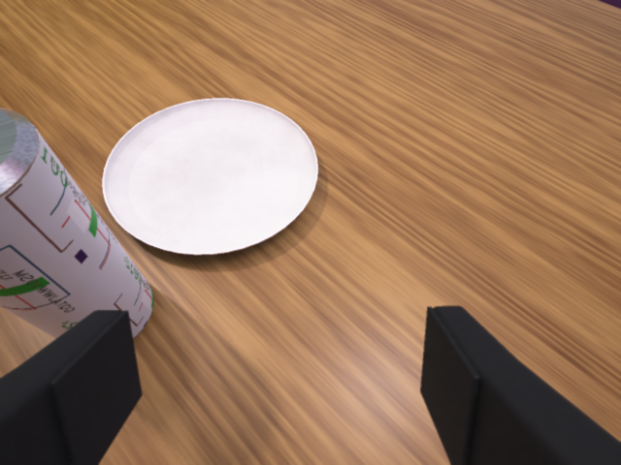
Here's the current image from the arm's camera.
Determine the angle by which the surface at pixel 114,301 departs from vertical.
roughly 0°
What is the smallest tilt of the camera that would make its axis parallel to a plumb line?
roughly 34°
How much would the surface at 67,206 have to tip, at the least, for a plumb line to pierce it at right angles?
roughly 90°
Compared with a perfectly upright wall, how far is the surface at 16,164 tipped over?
roughly 45°
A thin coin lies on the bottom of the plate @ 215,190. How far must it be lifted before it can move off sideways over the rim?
roughly 1.1 centimetres
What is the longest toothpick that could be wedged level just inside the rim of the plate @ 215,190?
roughly 15.5 centimetres
